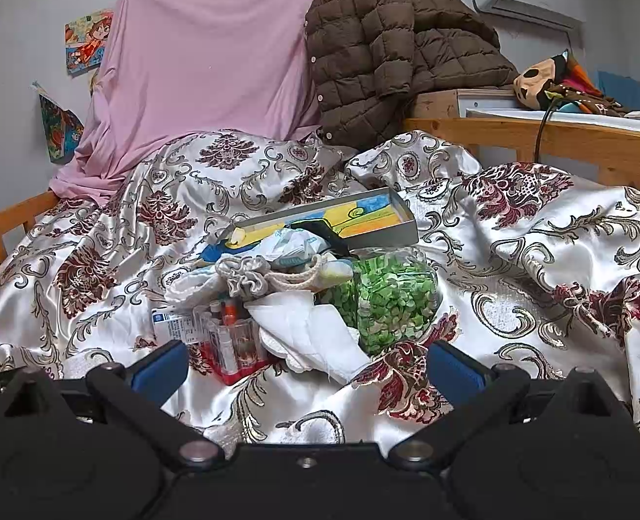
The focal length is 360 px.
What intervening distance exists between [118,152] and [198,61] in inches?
18.46

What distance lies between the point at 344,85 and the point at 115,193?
818 mm

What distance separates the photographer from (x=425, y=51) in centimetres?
97.7

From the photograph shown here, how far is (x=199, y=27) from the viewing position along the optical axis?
1.204m

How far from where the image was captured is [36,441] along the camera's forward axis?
1.86 inches

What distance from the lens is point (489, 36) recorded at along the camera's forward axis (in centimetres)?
110.1

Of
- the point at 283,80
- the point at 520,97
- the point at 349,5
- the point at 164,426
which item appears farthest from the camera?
the point at 283,80

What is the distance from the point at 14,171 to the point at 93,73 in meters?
0.567

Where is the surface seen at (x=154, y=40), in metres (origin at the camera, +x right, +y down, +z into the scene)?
(-0.657, -0.886, 1.175)

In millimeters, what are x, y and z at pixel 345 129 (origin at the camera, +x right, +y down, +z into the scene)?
(78, -406, 1092)

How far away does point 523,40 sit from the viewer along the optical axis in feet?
4.856

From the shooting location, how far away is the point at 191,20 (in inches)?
46.82

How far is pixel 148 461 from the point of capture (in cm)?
5.0

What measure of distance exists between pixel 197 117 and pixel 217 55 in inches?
10.70

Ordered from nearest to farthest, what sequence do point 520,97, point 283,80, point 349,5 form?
point 520,97
point 349,5
point 283,80

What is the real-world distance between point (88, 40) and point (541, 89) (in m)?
1.680

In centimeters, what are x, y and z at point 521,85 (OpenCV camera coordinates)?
(46.1, -40.8, 68.6)

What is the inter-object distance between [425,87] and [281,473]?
1.096 meters

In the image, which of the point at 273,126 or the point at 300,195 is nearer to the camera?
the point at 300,195

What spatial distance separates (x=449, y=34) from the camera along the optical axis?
0.986 metres

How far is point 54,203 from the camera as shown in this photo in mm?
1021

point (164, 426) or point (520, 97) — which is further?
point (520, 97)
